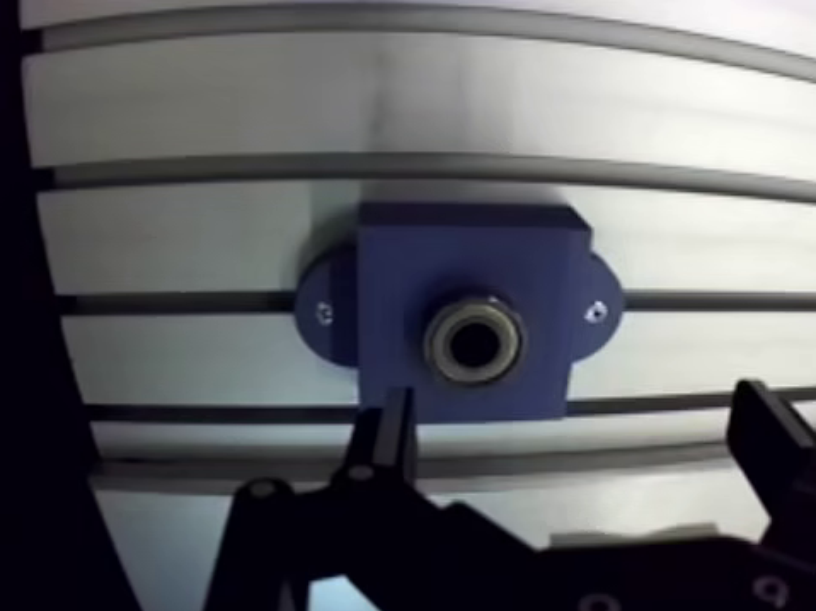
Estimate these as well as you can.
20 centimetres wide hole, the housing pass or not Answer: yes
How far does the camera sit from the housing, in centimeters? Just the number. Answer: 20.7
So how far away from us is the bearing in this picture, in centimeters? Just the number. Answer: 21.6
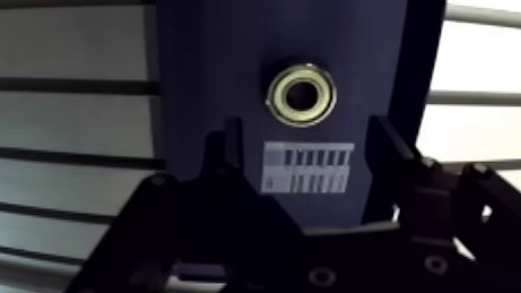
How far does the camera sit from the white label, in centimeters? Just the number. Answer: 24.1
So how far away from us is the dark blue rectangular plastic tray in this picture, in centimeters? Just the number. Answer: 20.2
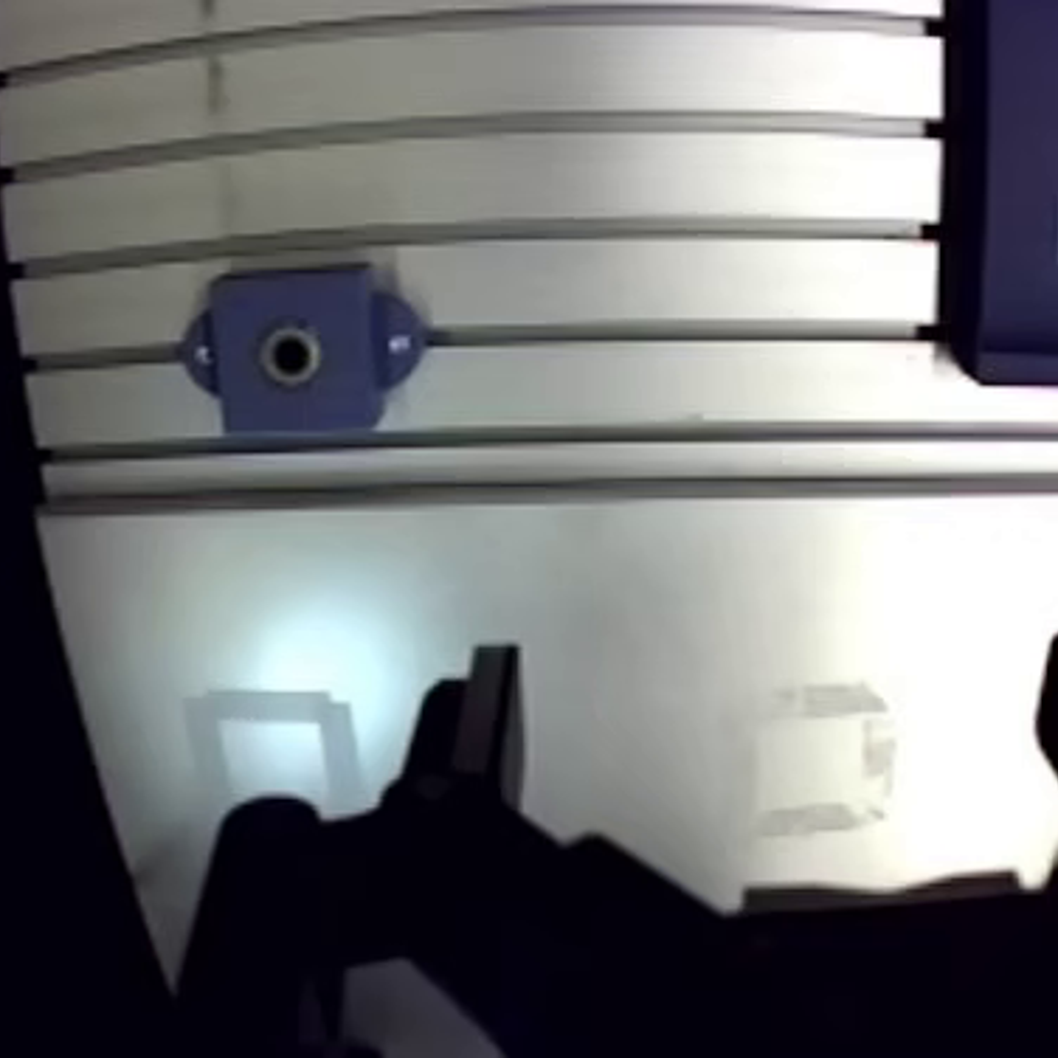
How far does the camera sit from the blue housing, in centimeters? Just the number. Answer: 48.2
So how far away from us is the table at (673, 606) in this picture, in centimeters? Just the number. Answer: 54.6
